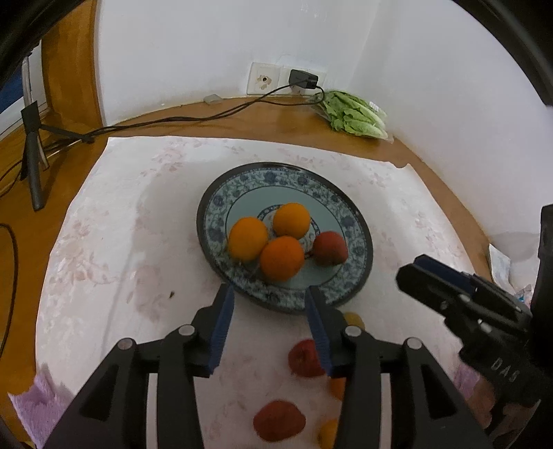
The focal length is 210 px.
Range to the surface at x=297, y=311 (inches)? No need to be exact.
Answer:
approx. 6 in
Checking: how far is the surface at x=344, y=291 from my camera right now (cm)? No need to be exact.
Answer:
approx. 17 cm
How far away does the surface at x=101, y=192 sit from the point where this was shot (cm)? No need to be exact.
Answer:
approx. 19 cm
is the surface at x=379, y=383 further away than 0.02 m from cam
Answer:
yes
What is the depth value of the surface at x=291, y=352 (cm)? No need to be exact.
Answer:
approx. 13 cm
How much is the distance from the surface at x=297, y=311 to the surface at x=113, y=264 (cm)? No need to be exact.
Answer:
approx. 16 cm
